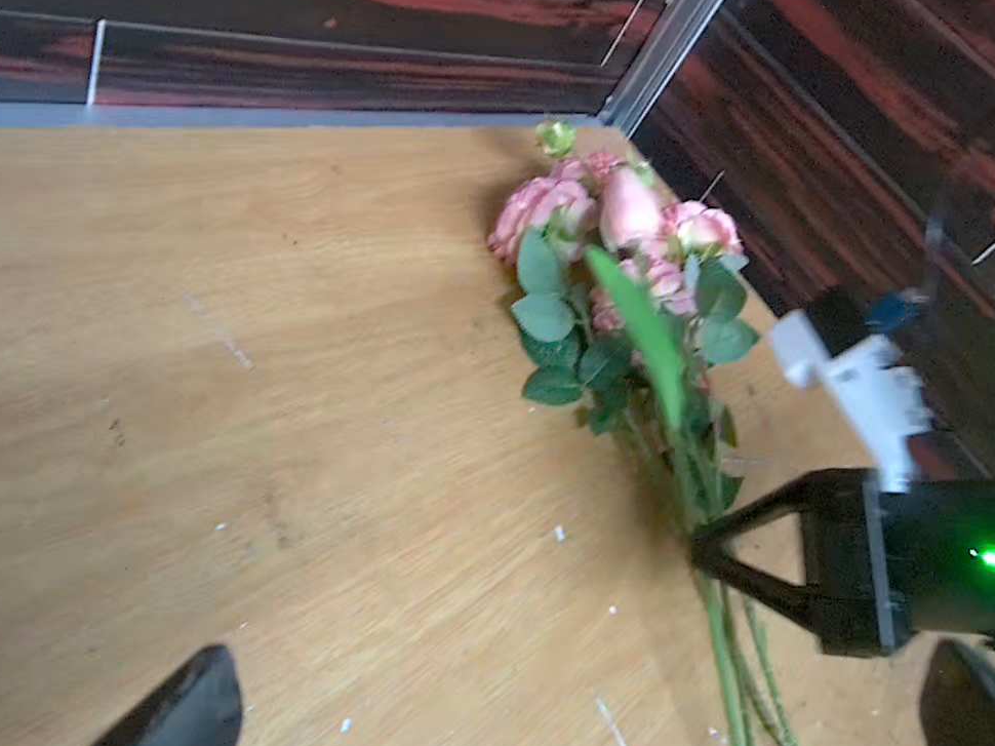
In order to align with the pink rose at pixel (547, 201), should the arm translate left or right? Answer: left
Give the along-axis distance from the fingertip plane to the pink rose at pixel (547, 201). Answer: 386 millimetres
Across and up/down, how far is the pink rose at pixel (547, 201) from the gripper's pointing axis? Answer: 14 millimetres left and 79 millimetres down
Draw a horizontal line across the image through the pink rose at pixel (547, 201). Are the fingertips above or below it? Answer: below
